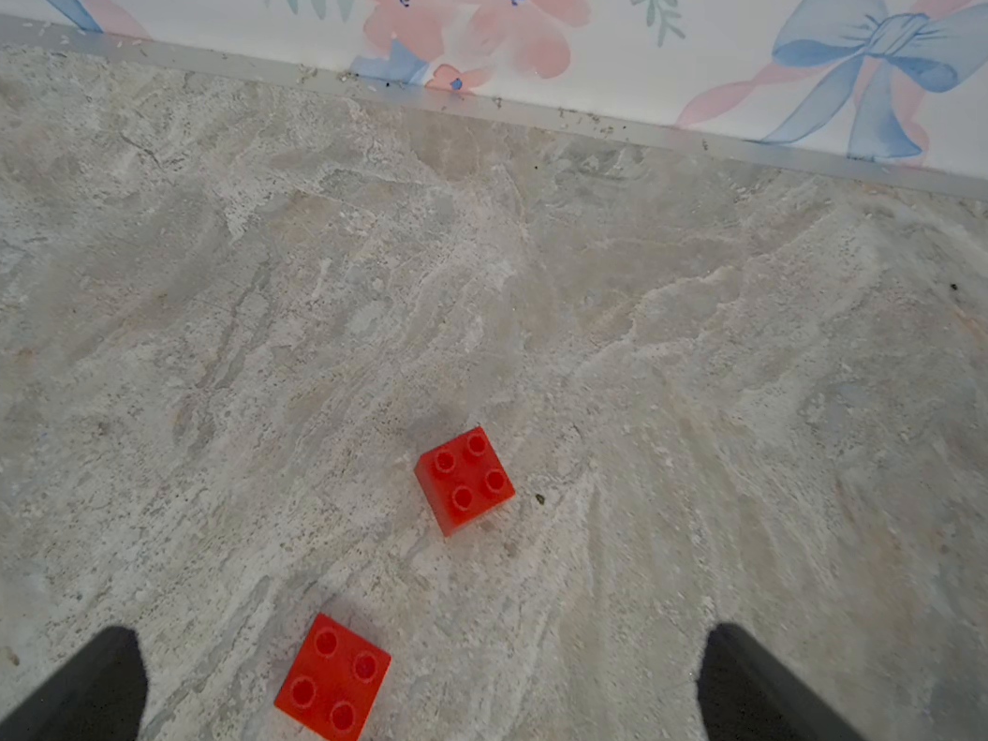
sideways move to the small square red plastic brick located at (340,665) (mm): 30 left
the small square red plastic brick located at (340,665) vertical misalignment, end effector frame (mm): 127 down
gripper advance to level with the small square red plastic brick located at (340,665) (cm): 8.3
